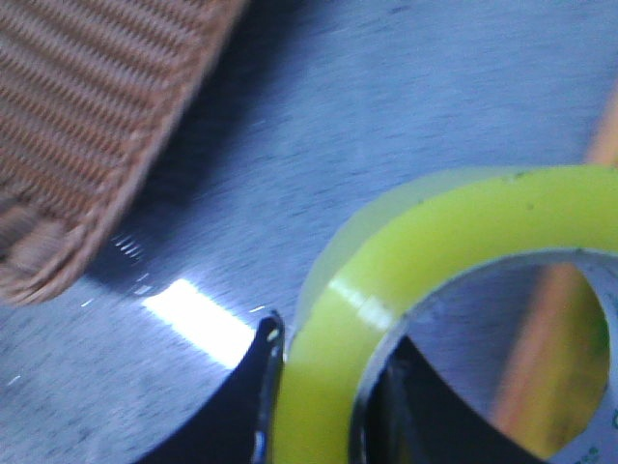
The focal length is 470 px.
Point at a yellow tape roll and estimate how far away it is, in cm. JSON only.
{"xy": [475, 224], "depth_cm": 8.6}
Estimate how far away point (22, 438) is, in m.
0.29
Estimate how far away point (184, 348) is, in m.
0.29
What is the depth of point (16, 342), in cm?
29.8
